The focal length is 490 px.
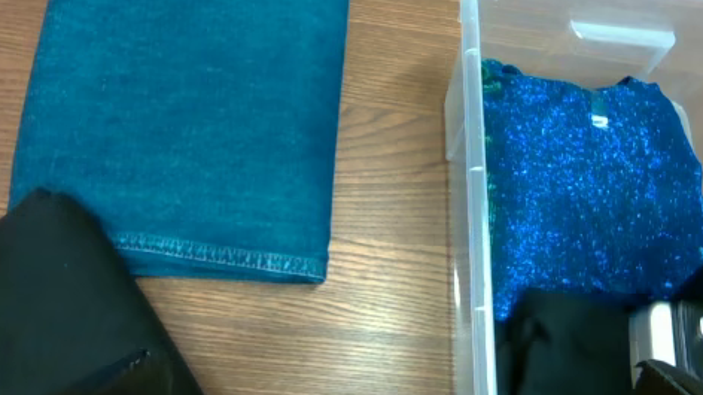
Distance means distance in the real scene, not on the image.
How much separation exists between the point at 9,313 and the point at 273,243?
16.2cm

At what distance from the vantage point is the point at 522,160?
0.37m

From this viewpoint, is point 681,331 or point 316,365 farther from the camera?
point 316,365

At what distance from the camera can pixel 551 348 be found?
313mm

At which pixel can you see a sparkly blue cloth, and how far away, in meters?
(599, 191), 0.364 meters

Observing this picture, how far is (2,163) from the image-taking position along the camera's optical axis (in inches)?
16.00

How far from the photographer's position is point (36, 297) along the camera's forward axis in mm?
318

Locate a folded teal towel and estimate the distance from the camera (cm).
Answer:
(182,100), 36.7 cm

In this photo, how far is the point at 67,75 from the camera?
0.38 m

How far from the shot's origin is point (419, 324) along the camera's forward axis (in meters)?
0.38

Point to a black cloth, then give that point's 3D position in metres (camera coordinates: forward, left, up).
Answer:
(560, 368), at (0.309, -0.140, -0.115)

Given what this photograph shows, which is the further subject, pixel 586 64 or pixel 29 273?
pixel 586 64

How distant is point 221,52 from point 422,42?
19.0 centimetres

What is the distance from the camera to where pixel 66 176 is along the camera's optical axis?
348 mm

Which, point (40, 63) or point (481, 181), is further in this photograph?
point (40, 63)

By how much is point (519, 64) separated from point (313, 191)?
0.21 m

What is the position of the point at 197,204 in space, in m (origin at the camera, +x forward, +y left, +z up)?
(0.344, 0.105, -0.005)

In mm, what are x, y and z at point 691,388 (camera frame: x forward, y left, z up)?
(73, -55, -31)

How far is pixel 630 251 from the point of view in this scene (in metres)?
0.35

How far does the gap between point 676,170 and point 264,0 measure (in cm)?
35.6
